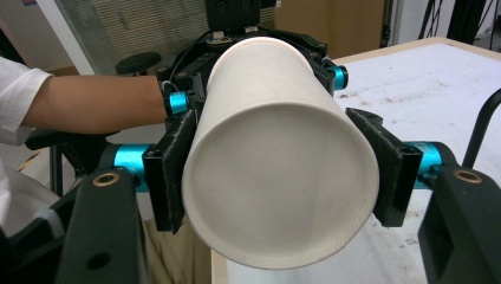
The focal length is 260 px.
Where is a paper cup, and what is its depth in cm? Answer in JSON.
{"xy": [280, 178], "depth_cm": 7.3}
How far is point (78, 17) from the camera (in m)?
1.532
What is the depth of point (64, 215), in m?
0.068
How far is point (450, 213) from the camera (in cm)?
6.0
